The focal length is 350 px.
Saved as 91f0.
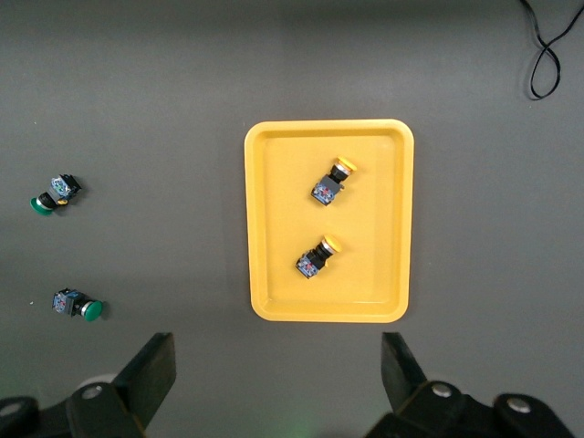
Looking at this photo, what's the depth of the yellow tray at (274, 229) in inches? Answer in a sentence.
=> Its depth is about 24.0 in.
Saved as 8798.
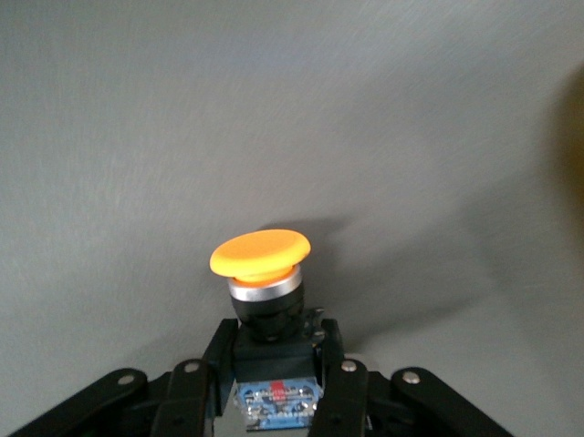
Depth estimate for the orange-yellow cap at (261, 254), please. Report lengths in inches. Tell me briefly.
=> Estimated at 5.1 in.
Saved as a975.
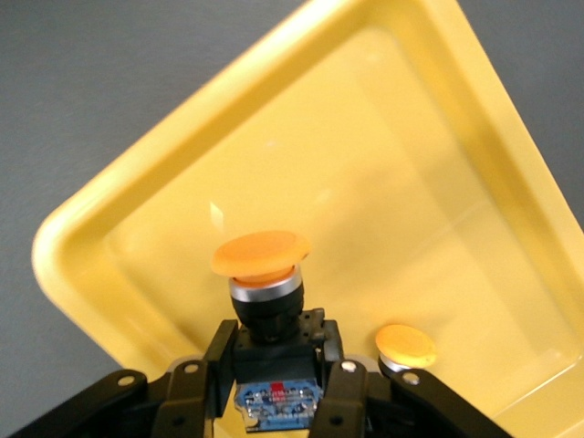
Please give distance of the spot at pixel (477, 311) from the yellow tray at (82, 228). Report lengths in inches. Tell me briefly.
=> ~10.1 in
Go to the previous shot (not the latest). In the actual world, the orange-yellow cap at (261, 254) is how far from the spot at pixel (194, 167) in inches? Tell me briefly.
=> Just about 2.2 in.
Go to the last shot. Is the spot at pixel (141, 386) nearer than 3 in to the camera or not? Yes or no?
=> no
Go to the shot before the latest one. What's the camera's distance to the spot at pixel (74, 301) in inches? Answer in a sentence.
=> The depth is 6.9 in.
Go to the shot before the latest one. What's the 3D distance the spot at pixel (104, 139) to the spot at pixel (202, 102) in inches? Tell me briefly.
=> Around 1.9 in.
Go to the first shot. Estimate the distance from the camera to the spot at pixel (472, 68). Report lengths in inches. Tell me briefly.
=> Looks like 21.3 in.
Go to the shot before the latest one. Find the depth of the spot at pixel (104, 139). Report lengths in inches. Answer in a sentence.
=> The spot at pixel (104, 139) sits about 6.2 in away.
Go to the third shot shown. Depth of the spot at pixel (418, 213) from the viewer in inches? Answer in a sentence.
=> Its depth is about 8.9 in.
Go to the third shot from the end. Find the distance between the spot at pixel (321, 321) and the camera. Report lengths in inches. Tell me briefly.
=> Roughly 23.7 in.
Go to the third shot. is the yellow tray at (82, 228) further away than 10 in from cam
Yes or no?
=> no
